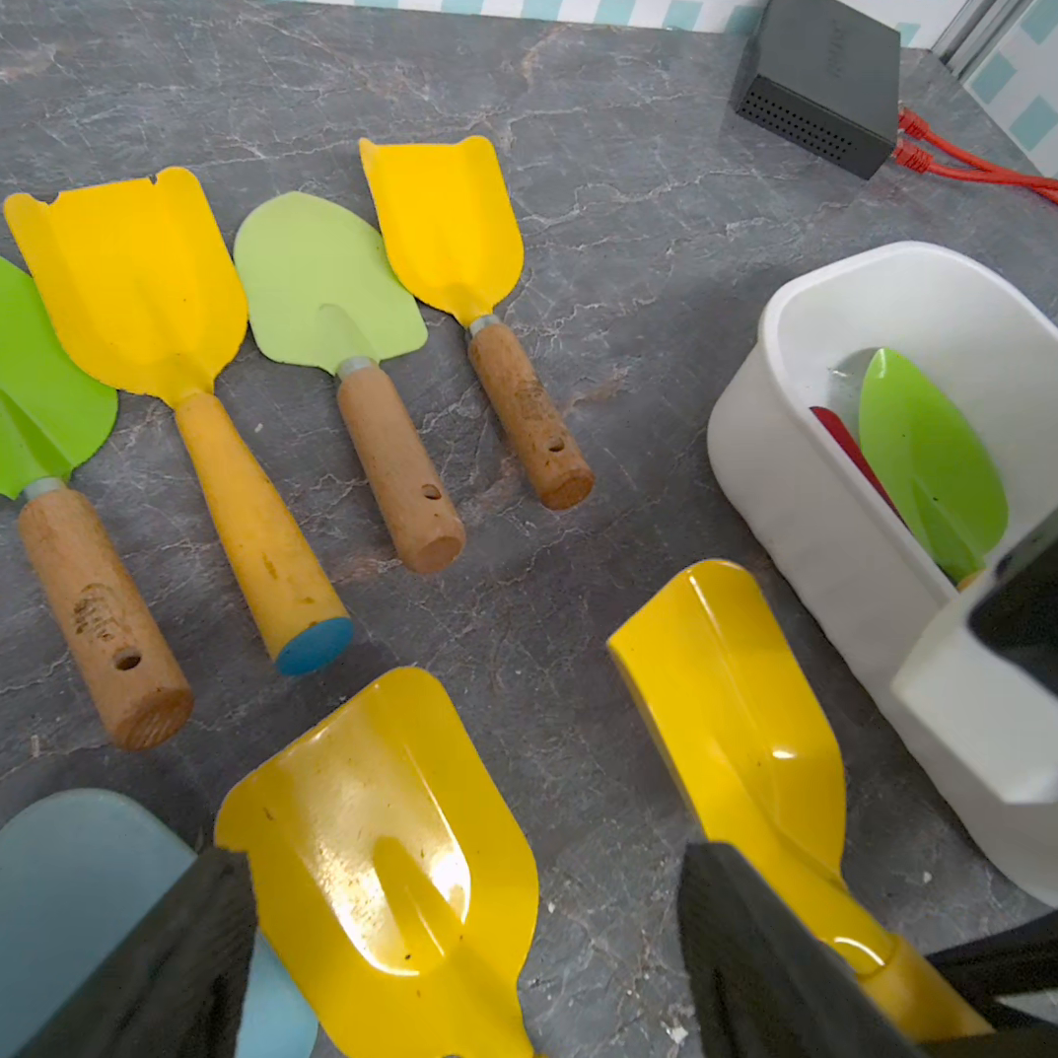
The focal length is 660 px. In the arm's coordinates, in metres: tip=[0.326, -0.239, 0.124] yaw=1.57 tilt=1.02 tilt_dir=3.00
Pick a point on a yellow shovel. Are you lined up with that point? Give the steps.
Yellow shovel: at (372, 824)
Going straight down, the gripper lands at: (373, 908)
Offset right in the picture ~ -0.002 m
Offset up in the picture ~ 0.019 m
Picture right, in the arm's axes = (cos(yaw), sin(yaw)) = (cos(1.57), sin(1.57)) = (0.001, 1.000)
Picture up, in the arm's axes = (-sin(yaw), cos(yaw)) = (-1.000, 0.001)
Move = offset right * picture right + offset up * picture up = -0.002 * (0.001, 1.000) + 0.019 * (-1.000, 0.001) = (-0.019, -0.002) m
Target = tip + move = (0.326, -0.239) + (-0.019, -0.002) = (0.307, -0.241) m
Distance to move = sqrt((-0.019)**2 + (-0.002)**2) = 0.019 m
Lined up (within 0.02 m)? 0.019 < 0.02, so yes
